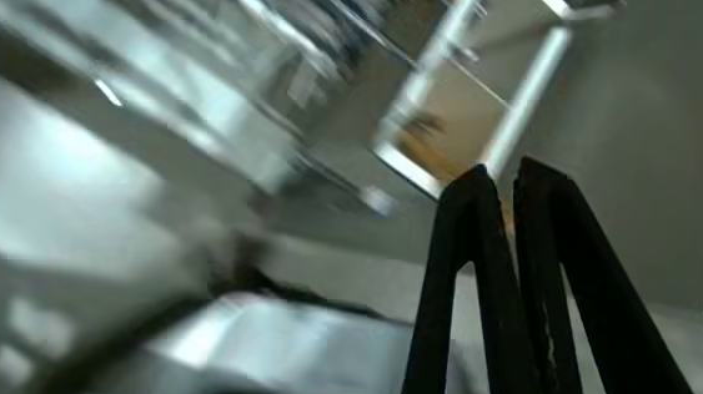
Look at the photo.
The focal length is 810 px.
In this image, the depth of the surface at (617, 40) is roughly 52.8 cm.
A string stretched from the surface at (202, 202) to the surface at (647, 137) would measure 65.4 cm.
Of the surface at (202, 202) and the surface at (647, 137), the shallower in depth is the surface at (647, 137).
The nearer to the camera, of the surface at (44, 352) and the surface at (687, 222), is the surface at (687, 222).
